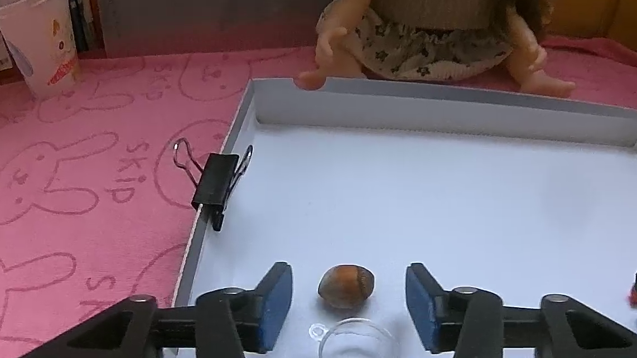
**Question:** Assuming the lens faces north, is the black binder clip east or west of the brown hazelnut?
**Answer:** west

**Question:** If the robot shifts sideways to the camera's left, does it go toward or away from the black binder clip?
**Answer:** toward

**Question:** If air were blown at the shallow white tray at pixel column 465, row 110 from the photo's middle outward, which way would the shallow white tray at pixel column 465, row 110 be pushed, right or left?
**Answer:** right

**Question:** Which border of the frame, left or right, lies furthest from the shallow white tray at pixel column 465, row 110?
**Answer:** left

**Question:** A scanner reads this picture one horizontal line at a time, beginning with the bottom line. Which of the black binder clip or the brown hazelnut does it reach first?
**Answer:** the brown hazelnut

